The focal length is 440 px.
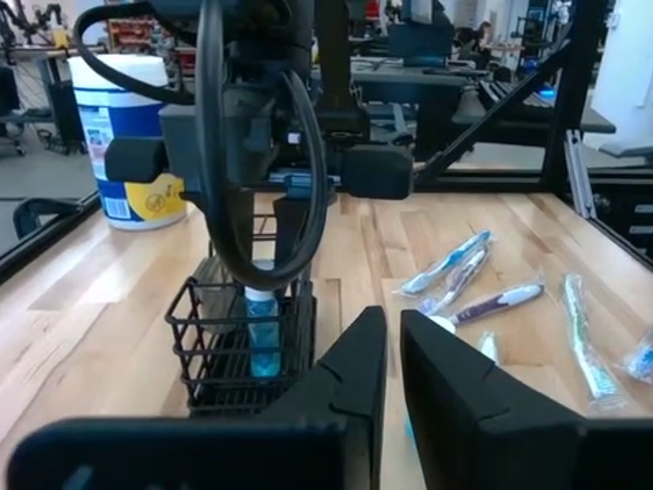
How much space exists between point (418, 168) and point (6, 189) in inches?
135.11

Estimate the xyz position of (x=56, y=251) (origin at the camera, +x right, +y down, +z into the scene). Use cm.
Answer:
(-35.1, 0.8, 59.1)

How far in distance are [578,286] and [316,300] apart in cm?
29.6

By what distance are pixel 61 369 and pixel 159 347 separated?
0.262ft

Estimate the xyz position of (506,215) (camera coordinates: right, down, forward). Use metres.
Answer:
(0.288, -0.047, 0.686)

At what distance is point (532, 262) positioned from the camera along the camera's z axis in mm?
550

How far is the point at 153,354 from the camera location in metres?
0.407

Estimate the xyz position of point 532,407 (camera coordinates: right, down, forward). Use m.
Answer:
(0.028, 0.022, 0.059)

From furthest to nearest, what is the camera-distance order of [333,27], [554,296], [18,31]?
1. [18,31]
2. [333,27]
3. [554,296]

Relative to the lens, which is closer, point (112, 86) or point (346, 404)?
point (346, 404)

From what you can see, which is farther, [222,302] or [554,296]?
[554,296]

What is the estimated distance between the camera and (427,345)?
0.082m

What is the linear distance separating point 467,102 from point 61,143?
141.94 inches

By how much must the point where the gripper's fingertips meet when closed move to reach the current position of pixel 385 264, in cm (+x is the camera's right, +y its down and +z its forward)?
(5.8, 0.4, 44.0)

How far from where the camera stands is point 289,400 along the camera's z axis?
0.063 meters

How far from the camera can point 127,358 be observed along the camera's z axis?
0.402 m

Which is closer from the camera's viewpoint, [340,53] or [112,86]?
[112,86]

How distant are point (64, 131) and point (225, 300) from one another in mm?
3957

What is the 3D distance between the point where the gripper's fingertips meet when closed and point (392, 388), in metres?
0.279

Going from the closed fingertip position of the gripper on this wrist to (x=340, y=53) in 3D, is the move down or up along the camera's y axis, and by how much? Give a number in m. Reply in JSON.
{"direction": "up", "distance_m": 0.305}

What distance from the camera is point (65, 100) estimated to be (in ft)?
11.724

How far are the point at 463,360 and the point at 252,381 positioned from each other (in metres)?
0.288

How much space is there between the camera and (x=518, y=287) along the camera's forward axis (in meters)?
0.473

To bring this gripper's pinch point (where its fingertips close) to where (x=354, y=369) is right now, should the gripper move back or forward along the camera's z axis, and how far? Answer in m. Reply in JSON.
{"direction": "back", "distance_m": 0.036}

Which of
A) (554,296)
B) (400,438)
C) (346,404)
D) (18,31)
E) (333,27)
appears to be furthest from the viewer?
(18,31)

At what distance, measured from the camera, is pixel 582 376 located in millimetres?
367

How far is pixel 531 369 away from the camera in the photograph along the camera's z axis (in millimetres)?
376
